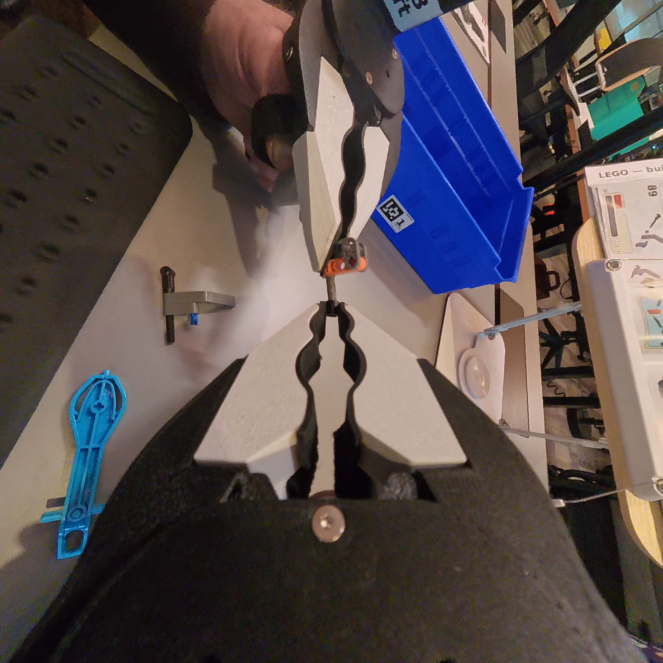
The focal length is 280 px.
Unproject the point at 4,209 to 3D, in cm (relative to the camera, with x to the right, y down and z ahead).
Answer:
(-17.5, -6.5, 14.9)

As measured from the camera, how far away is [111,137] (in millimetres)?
185

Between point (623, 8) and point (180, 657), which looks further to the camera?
point (623, 8)

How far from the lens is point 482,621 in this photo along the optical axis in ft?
0.129

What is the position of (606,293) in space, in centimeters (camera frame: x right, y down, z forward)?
(26.0, -3.6, 26.3)

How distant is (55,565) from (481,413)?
228mm

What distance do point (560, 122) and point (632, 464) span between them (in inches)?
115.44

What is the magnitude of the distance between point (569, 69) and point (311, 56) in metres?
3.550

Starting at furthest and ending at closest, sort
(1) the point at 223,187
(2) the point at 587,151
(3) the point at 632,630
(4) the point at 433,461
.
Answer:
(3) the point at 632,630 → (2) the point at 587,151 → (1) the point at 223,187 → (4) the point at 433,461

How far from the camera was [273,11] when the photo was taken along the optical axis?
16.5 cm

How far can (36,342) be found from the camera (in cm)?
14.9

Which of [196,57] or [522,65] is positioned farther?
[522,65]

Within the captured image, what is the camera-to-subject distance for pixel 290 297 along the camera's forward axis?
0.264m

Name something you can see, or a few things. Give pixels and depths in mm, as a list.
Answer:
- dark axle [332,288]: 146 mm

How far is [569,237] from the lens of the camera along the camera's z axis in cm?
185.2

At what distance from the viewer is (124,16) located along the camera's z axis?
204 millimetres

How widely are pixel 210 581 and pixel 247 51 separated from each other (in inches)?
9.30

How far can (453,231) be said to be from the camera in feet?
1.000
